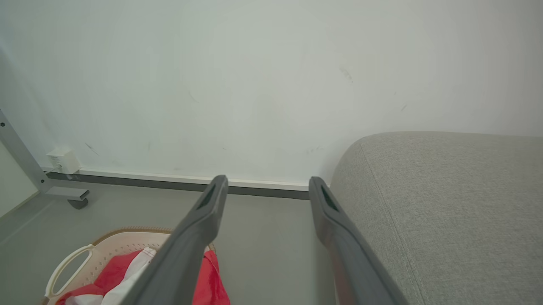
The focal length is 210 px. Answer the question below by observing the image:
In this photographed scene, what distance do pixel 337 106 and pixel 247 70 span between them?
0.26 metres

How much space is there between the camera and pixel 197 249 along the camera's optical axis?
0.07 m

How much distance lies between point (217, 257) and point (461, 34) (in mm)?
803

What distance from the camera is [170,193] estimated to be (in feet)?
2.67

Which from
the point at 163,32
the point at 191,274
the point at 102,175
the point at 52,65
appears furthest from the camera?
the point at 102,175

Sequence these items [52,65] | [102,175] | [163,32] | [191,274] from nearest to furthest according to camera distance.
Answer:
[191,274] < [163,32] < [52,65] < [102,175]

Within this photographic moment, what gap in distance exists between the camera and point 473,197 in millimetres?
245

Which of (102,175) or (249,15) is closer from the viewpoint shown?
(249,15)

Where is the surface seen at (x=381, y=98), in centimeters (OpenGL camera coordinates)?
(28.6, 17.9, -52.5)

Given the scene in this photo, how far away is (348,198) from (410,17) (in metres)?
0.41

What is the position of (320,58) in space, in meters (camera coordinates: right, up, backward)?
(0.121, 0.266, -0.495)

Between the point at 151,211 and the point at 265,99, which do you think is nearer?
the point at 265,99

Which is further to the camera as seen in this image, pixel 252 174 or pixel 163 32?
pixel 252 174

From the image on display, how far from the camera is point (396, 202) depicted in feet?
0.93

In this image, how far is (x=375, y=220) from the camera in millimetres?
287

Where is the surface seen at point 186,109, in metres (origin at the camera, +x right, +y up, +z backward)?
(-0.255, 0.178, -0.626)

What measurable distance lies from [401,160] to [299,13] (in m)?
0.38

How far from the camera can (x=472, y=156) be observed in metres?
0.31

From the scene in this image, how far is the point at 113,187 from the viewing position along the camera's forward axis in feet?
2.80

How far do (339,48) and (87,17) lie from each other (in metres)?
0.66

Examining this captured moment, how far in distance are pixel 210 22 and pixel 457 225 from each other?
605 millimetres

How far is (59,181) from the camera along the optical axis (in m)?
0.87

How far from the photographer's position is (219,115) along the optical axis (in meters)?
0.62
